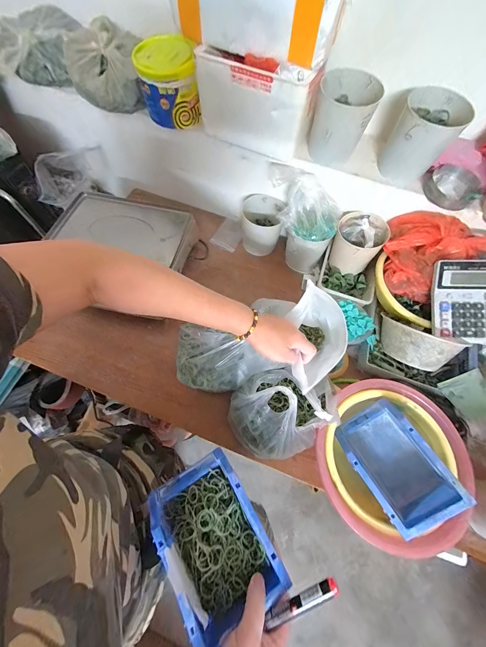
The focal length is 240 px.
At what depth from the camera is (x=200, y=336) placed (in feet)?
1.535

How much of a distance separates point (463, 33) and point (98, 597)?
95.5 cm

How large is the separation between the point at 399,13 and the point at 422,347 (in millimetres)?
609

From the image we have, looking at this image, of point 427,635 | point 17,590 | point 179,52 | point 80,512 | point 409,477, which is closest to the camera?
point 17,590

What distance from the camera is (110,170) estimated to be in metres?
0.787

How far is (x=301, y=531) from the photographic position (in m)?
1.084

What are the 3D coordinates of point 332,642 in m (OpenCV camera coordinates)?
(0.340, 1.210, 0.924)

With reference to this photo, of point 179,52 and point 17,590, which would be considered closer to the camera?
point 17,590

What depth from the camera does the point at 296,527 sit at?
1.086 meters

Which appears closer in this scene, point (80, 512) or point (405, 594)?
point (80, 512)

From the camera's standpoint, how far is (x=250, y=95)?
464 mm

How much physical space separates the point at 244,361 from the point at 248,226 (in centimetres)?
38.6

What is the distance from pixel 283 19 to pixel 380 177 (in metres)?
0.317

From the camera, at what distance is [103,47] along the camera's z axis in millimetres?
534

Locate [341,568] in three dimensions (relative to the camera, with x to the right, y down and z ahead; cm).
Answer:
(41.6, 103.8, 103.3)

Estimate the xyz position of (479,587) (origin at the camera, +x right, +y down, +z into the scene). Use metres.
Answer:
(0.969, 1.081, 0.999)

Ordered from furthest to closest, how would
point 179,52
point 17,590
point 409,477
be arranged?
1. point 179,52
2. point 409,477
3. point 17,590

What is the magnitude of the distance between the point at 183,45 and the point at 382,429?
0.888 meters

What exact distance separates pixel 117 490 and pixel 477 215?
2.701 ft

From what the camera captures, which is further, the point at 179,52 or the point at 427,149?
the point at 179,52

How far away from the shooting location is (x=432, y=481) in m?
0.449

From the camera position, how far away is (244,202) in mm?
656

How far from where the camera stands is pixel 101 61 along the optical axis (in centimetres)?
52.8
